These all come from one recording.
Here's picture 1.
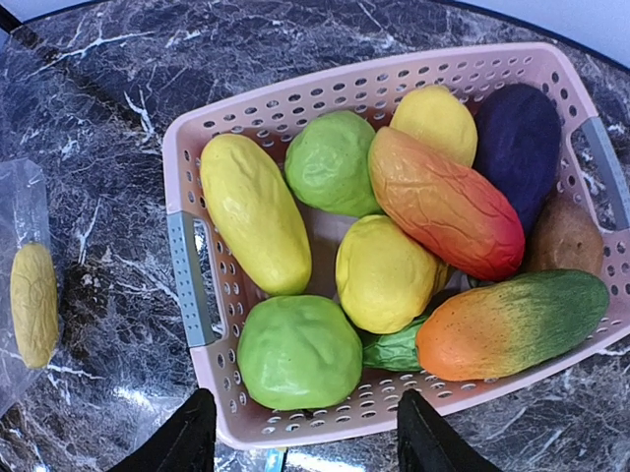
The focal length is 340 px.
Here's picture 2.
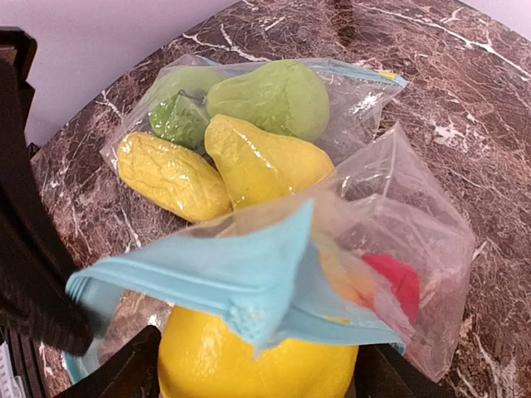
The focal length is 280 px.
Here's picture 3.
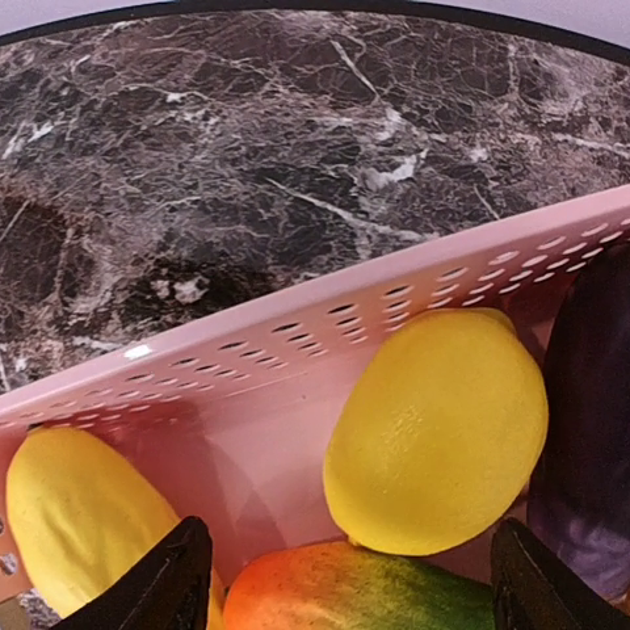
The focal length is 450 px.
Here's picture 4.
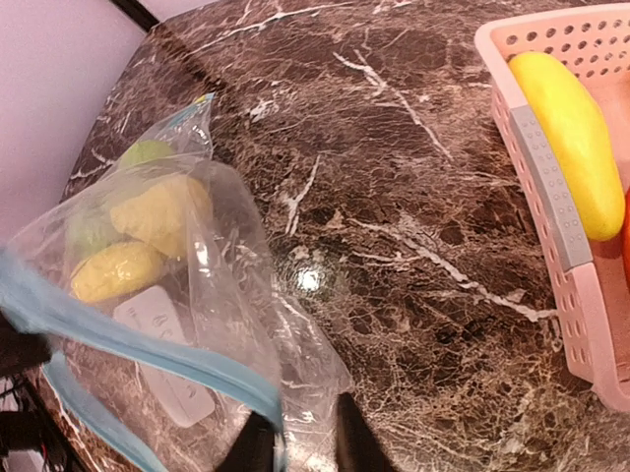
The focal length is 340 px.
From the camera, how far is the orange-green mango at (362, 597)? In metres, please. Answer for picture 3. It's 0.12 m away.
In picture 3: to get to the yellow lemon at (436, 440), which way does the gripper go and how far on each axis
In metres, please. To get to the yellow lemon at (436, 440): 0.02 m to the right, 0.01 m up and 0.03 m forward.
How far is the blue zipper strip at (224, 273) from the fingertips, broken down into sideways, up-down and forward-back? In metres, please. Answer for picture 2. Move the gripper 0.01 m to the left, 0.05 m up and 0.02 m back.
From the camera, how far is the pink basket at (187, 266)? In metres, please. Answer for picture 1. Roughly 0.18 m from the viewpoint.
